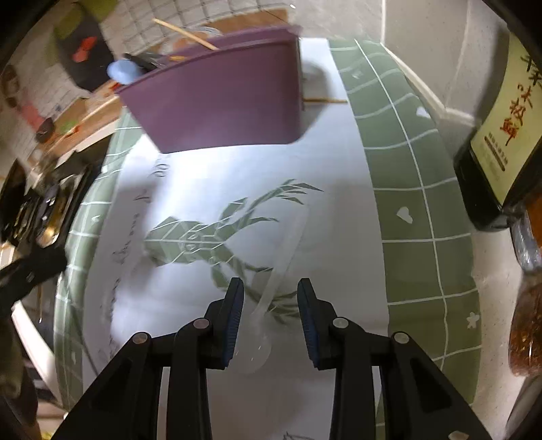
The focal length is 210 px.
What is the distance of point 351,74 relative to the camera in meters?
0.201

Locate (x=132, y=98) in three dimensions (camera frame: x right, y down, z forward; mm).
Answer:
(-138, -131, 143)

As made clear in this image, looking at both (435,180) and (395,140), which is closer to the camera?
(435,180)

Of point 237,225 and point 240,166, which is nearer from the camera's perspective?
point 237,225

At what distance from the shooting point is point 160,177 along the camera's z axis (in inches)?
8.20

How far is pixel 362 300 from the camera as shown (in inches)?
4.90

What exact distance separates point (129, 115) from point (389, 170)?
390 mm

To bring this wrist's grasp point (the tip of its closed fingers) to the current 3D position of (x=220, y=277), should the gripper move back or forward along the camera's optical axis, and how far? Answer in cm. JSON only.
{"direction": "forward", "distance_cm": 2.0}

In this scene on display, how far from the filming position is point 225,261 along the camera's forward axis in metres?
0.154

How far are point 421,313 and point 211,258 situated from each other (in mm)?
163

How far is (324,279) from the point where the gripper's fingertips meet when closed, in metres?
0.036

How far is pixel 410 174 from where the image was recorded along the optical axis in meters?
0.150

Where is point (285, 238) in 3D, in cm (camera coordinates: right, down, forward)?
(1.1, 0.6, 15.4)

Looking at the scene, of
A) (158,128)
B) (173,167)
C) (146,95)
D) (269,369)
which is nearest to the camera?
(269,369)

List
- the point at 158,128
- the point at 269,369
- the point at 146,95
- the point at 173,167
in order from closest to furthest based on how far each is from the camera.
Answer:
the point at 269,369
the point at 146,95
the point at 158,128
the point at 173,167

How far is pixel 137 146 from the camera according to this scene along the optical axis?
0.243 metres

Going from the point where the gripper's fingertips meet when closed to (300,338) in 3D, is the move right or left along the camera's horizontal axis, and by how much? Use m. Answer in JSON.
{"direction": "right", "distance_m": 0.019}

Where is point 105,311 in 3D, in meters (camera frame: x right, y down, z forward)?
(-0.169, 0.083, 0.151)

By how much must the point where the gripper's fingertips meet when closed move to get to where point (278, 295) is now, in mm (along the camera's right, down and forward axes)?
(5, 8, 8)

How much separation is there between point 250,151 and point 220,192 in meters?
0.053

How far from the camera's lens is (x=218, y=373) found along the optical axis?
0.389 feet

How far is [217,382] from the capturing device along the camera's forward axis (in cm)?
11.6

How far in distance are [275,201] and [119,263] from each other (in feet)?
0.558

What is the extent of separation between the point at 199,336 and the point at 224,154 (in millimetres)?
178

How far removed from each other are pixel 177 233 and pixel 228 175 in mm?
71

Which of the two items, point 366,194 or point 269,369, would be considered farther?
point 366,194

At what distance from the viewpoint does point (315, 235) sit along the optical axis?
150mm
